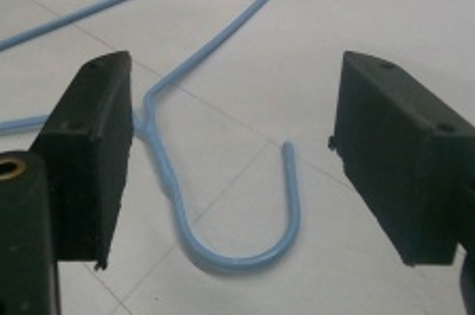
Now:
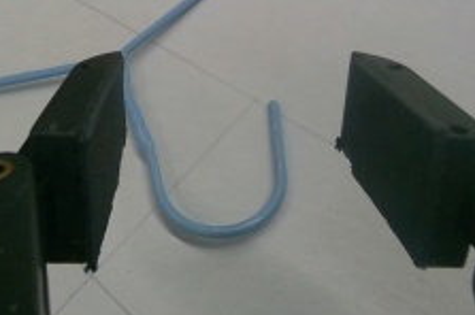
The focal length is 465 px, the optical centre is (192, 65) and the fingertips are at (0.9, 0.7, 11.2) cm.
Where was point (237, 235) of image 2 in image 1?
[255, 267]
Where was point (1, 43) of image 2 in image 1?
[34, 84]
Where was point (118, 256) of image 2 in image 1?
[146, 284]
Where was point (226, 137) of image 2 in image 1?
[244, 175]
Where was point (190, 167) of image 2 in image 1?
[211, 203]
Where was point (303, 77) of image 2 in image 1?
[316, 120]
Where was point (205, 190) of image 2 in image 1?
[224, 225]
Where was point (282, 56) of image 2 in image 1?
[296, 99]
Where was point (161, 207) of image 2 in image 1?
[184, 238]
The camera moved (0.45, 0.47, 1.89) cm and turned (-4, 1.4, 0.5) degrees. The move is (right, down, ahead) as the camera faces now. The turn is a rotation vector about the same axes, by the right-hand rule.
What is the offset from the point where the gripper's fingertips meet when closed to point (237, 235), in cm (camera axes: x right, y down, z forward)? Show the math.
Match in image 1: (255, 267)
Lens distortion: small
With the camera's turn undone = (255, 267) rotated by (4, -1.4, -0.5) degrees = (243, 228)
Parallax in y = 228 − 235 = -7 px, too small to triangulate
Depth ≈ 15.9 cm
Right of the camera = (x − centre x) × depth ÷ focal length = (237 − 192) × 15.9 ÷ 465 = 1.5 cm
Down from the camera = (y − centre y) × depth ÷ focal length = (235 − 65) × 15.9 ÷ 465 = 5.8 cm
Offset = (right, down, depth) − fingertips = (1.5, 5.8, 15.9) − (0.9, 0.7, 11.2) = (0.6, 5.1, 4.7) cm
If I closed now, would that point be between the fingertips? no
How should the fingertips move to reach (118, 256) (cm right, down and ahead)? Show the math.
Match in image 1: (146, 284)
Lens distortion: small
With the camera's turn undone = (146, 284) rotated by (4, -1.4, -0.5) degrees = (138, 246)
Parallax in x = 138 − 118 = 20 px
Pixels from centre = 138 − 192 = -54 px
Depth = (focal length × move right − pixels from centre × move ahead) ÷ parallax = (465 × 0.45 − (-54) × 1.89) ÷ 20 = (209.25 − (-102.06)) ÷ 20 = 311.31 ÷ 20 = 15.6 cm
Right of the camera = (x − centre x) × depth ÷ focal length = (118 − 192) × 15.6 ÷ 465 = -2.5 cm
Down from the camera = (y − centre y) × depth ÷ focal length = (256 − 65) × 15.6 ÷ 465 = 6.4 cm
Offset = (right, down, depth) − fingertips = (-2.5, 6.4, 15.6) − (0.9, 0.7, 11.2) = (-3.4, 5.7, 4.4) cm
If I closed now, would that point be between the fingertips? no
